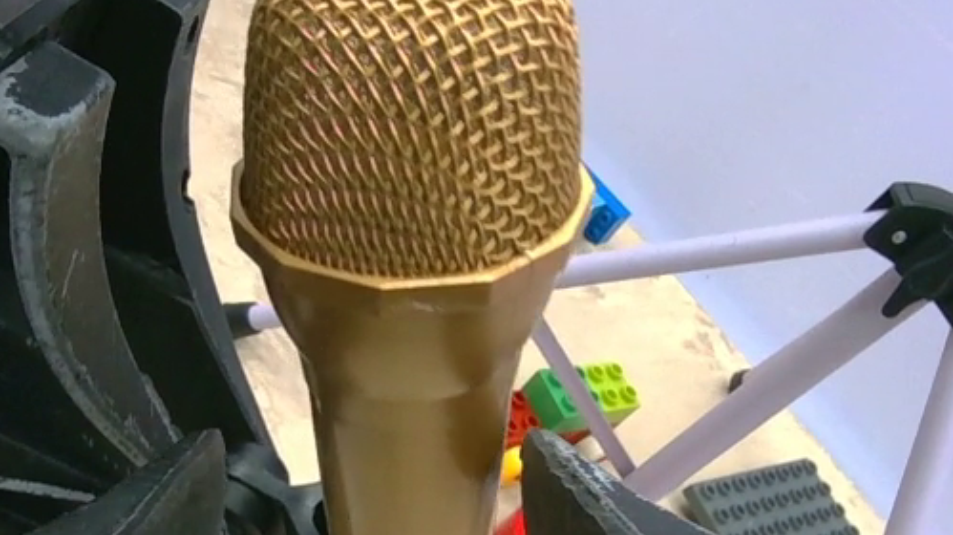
- If the gripper wants to steer clear of the stand at x=950, y=239, which way should it move laterally? Return JSON.
- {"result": "left"}
- Does forward motion of 35 cm put the gripper's fingertips on the near side of the point level with the stand at x=950, y=239? Return JSON.
- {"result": false}
- Where is the stand at x=950, y=239 relative to the microphone at x=411, y=182 in the image, left or right? Return JSON.
- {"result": "right"}
- Suppose the stand at x=950, y=239 doesn't move. Would the microphone at x=411, y=182 have to travel farther from the camera or closer to the camera to reach it? Return JSON.
- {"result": "farther"}
